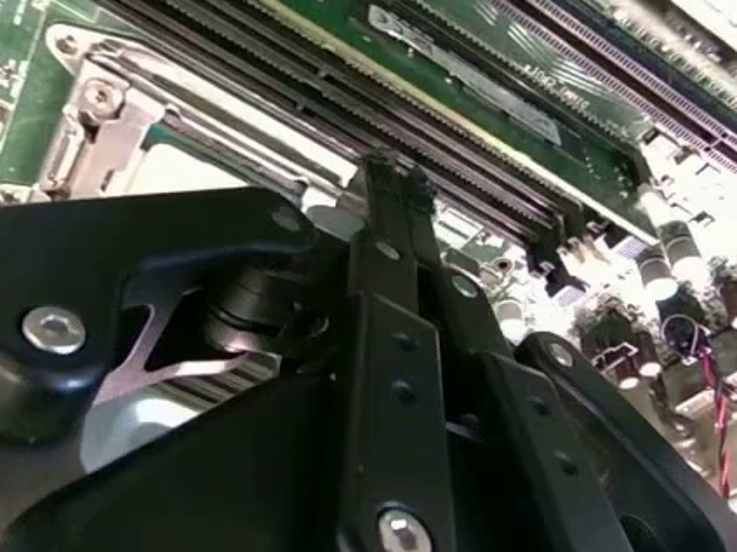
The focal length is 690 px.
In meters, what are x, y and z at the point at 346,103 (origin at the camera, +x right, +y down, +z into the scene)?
(-0.005, -0.040, 0.156)

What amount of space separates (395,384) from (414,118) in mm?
90

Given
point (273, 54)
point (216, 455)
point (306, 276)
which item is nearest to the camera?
point (216, 455)

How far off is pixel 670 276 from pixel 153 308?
0.139 meters

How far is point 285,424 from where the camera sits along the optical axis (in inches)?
3.08

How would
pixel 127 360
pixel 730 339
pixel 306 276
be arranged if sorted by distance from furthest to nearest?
pixel 730 339, pixel 306 276, pixel 127 360

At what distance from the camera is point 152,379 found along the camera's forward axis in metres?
0.101

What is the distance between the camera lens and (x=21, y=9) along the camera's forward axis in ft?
0.492

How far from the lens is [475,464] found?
88 millimetres

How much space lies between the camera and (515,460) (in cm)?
8.3

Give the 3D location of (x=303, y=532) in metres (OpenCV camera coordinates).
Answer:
(-0.006, 0.025, 0.067)

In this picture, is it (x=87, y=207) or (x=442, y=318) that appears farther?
(x=442, y=318)

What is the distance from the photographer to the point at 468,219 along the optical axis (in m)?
0.184

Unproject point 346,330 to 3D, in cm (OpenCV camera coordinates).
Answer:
(-0.3, 0.7, 9.2)

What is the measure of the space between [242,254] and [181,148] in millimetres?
75

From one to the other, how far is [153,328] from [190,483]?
3.5 cm

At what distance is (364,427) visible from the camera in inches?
2.90

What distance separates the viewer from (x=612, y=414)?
0.109 metres

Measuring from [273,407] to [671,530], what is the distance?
5.6 centimetres

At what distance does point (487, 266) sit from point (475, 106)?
7.1cm

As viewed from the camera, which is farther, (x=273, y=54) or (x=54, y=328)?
(x=273, y=54)

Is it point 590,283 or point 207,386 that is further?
point 207,386

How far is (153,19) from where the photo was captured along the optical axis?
147 millimetres
